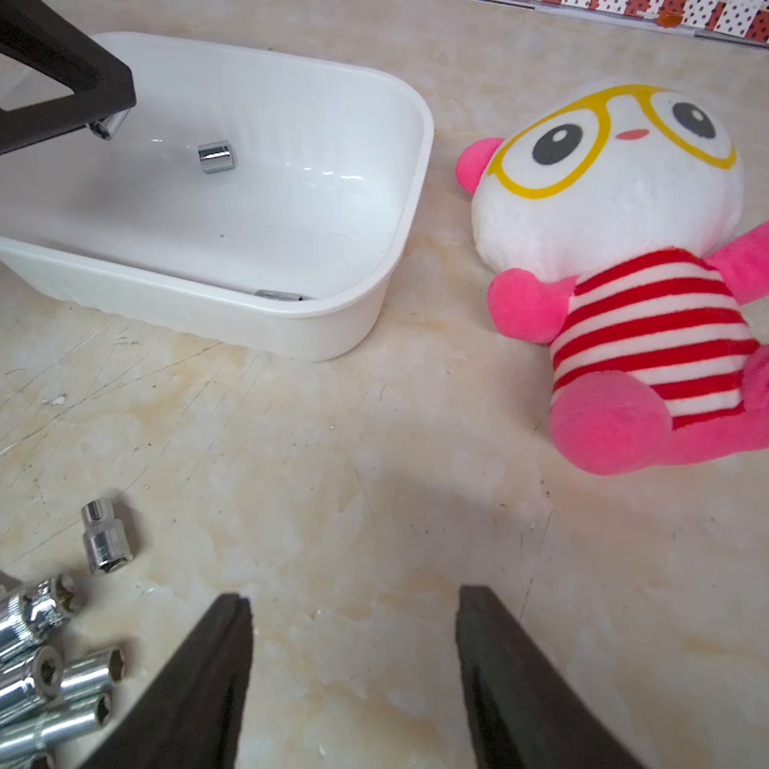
Which way should the wrist camera pan, right or left, to bring the pink plush doll to the middle of the image?
Right
From which side should air be blown at the white storage box @ (137,236) to move it toward the photo's middle, left or right?
Left
If someone crossed the pink plush doll over to the gripper's opposite side, would it move left or right as seen by the camera?
Left
